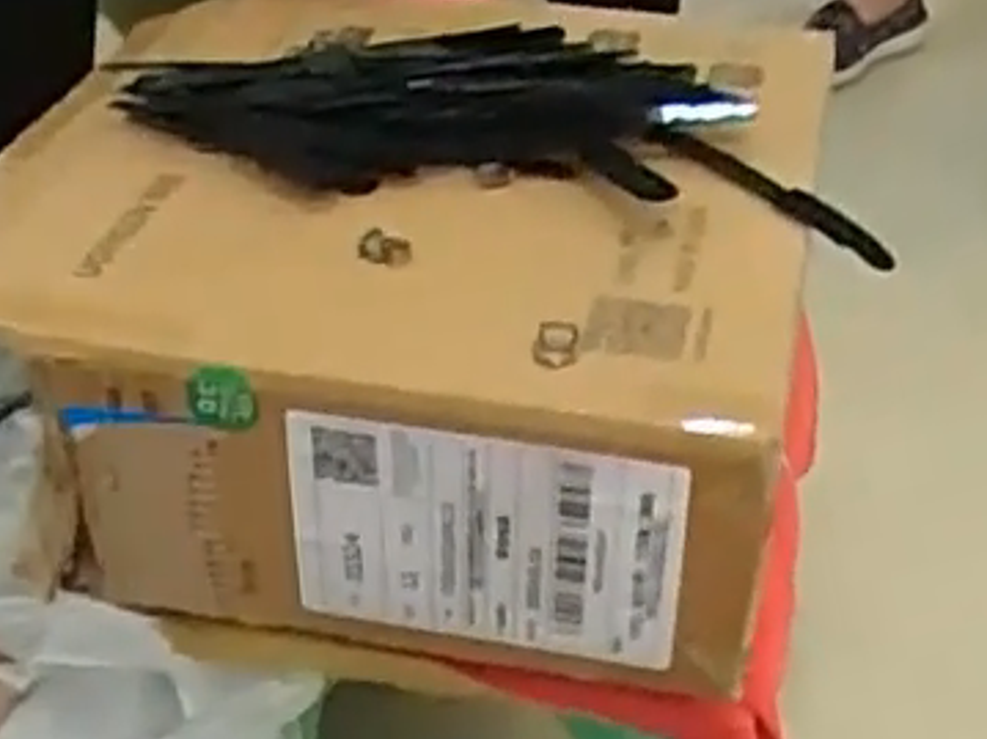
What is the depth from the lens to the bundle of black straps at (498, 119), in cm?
70.1
